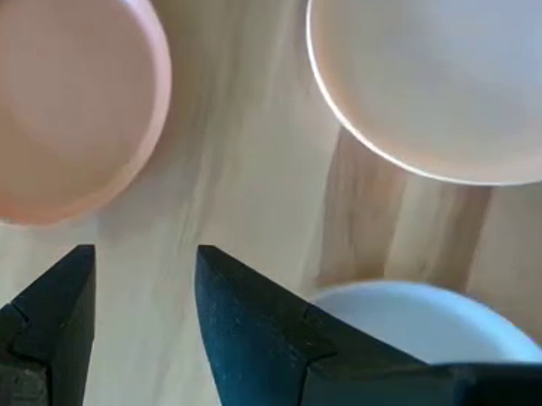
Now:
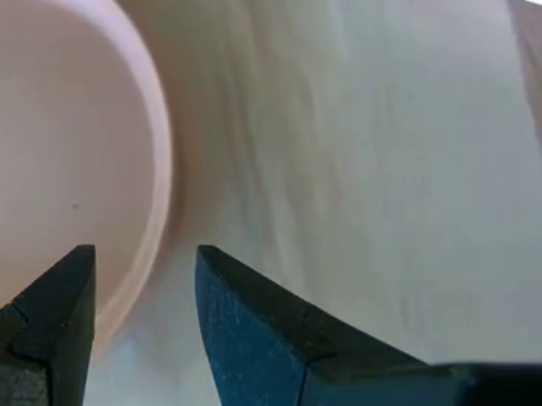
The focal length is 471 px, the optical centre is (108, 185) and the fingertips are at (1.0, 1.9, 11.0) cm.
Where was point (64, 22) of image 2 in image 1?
[122, 18]
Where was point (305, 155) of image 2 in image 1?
[226, 153]
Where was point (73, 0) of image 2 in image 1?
[132, 8]
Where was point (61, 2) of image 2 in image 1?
[124, 4]
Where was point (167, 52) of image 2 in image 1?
[180, 68]
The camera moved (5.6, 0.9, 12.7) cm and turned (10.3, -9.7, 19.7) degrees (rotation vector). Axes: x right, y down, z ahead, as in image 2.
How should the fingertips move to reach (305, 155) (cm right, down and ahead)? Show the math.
Same point in image 1: (226, 153)
Lens distortion: small
Without the rotation = (226, 153) rotated by (-10.3, 9.7, -19.7) degrees = (309, 183)
Shift in y = 183 − 155 = 28 px
Pixels from centre = 183 − 185 = -2 px
Depth = (focal length × move down − pixels from centre × move ahead) / shift = (471 × 0.9 − (-2) × 12.7) / 28 = (423.9 − (-25.4)) / 28 = 449.3 / 28 = 16.0 cm
Right of the camera = (x − centre x) × depth / focal length = (305 − 108) × 16.0 / 471 = 6.7 cm
Down from the camera = (y − centre y) × depth / focal length = (155 − 185) × 16.0 / 471 = -1.0 cm
Offset = (right, down, depth) − fingertips = (6.7, -1.0, 16.0) − (1.0, 1.9, 11.0) = (5.7, -2.9, 5.0) cm
If I closed now, would that point be between the fingertips? no
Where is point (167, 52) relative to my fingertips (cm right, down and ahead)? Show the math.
Same point in image 1: (180, 68)
Lens distortion: small
Without the rotation = (180, 68) rotated by (-10.3, 9.7, -19.7) degrees = (229, 120)
Shift in y = 120 − 52 = 68 px
Pixels from centre = 120 − 185 = -65 px
Depth = (focal length × move down − pixels from centre × move ahead) / shift = (471 × 0.9 − (-65) × 12.7) / 68 = (423.9 − (-825.5)) / 68 = 1249.4 / 68 = 18.4 cm
Right of the camera = (x − centre x) × depth / focal length = (167 − 108) × 18.4 / 471 = 2.3 cm
Down from the camera = (y − centre y) × depth / focal length = (52 − 185) × 18.4 / 471 = -5.2 cm
Offset = (right, down, depth) − fingertips = (2.3, -5.2, 18.4) − (1.0, 1.9, 11.0) = (1.3, -7.1, 7.4) cm
If I closed now, would that point be between the fingertips? no
